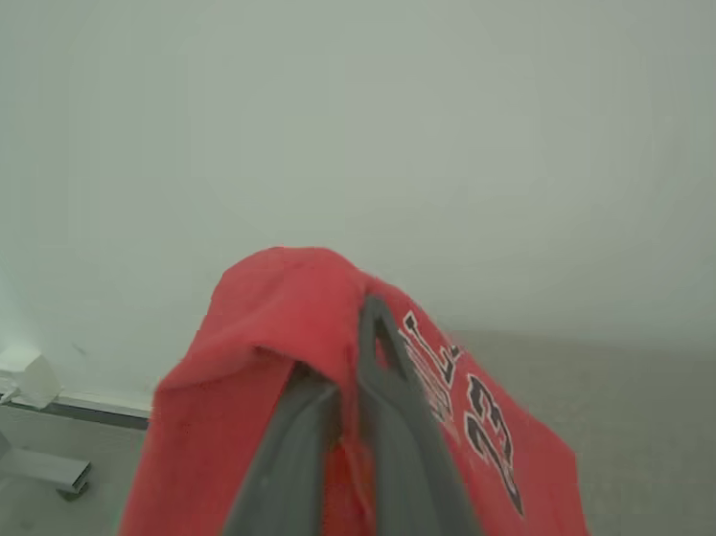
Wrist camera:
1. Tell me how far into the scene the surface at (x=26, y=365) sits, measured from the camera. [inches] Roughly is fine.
29 in
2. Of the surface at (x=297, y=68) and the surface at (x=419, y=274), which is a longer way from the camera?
The surface at (x=419, y=274)
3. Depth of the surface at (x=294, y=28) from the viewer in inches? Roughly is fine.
16 in
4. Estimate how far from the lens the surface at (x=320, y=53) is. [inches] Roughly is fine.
16 in
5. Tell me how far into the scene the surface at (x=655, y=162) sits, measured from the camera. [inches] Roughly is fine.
15 in
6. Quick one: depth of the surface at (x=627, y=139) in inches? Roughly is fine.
15 in
